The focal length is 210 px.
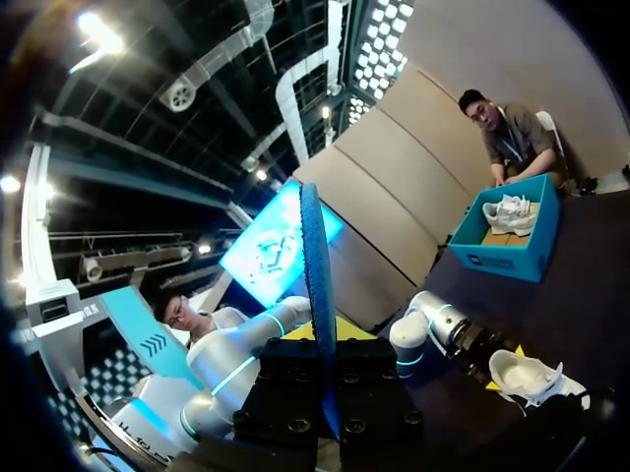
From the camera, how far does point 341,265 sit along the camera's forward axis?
6.724ft

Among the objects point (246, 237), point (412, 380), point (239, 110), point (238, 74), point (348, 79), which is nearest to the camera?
point (412, 380)

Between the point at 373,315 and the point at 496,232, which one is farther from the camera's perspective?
the point at 373,315

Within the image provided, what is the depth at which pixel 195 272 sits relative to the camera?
20.157 ft

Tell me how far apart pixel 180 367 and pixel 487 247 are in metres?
2.763

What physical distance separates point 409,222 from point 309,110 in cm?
536.2

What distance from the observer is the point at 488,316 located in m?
0.445

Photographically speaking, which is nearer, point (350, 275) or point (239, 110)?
point (350, 275)

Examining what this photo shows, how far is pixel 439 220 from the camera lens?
7.372ft

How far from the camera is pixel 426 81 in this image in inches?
72.51

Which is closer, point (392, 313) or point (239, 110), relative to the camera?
point (392, 313)

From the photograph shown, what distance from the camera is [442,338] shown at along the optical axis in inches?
16.66

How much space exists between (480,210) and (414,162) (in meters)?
1.756

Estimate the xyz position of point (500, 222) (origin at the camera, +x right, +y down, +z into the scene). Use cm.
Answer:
(61.4, -6.9, 55.5)

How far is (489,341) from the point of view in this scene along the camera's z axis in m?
0.313

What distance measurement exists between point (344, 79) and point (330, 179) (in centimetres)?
529.5

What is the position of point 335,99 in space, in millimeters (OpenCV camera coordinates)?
(193, -4566, 5540)

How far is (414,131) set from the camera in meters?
2.151

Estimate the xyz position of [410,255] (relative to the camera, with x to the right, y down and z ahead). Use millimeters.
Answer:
(876, 143, 2103)

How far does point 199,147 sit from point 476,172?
5853 millimetres

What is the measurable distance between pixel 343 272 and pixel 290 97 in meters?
4.779

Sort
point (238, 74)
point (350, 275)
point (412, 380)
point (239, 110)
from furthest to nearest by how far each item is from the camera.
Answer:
point (239, 110), point (238, 74), point (350, 275), point (412, 380)

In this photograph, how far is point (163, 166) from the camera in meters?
3.687
